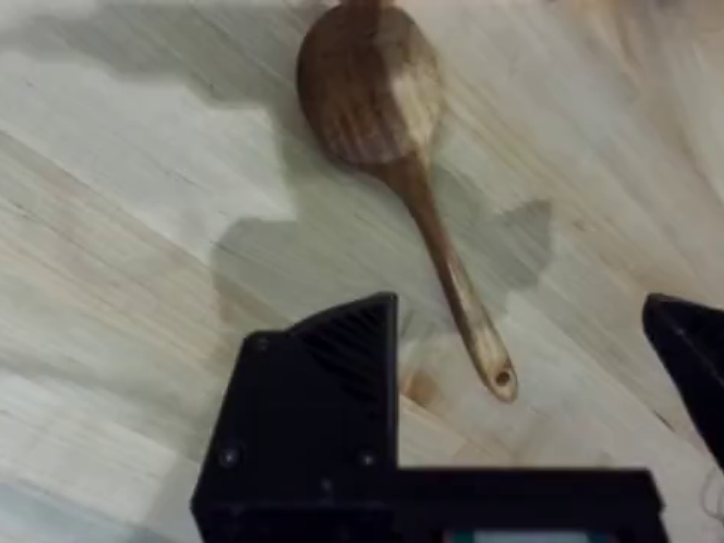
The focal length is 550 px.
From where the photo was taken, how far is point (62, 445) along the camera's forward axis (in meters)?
0.279

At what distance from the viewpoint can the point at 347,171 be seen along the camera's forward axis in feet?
0.927

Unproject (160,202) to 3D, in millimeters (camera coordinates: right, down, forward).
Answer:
(-93, -32, 263)

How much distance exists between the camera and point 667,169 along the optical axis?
33.7cm

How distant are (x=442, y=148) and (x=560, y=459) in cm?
23.0

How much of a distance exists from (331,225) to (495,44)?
0.130m

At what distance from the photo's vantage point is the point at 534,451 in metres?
0.362

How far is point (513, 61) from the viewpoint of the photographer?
0.294m

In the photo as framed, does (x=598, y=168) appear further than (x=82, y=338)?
Yes

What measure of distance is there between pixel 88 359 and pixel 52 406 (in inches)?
1.12

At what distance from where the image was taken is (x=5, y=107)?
239mm

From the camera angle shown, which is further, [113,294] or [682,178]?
[682,178]

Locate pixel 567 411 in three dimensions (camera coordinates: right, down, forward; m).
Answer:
(0.139, 0.094, 0.362)

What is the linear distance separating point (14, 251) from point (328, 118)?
15.1 cm

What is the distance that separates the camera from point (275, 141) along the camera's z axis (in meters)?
0.270

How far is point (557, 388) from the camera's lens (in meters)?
0.355

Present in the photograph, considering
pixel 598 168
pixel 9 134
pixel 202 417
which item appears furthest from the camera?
pixel 598 168
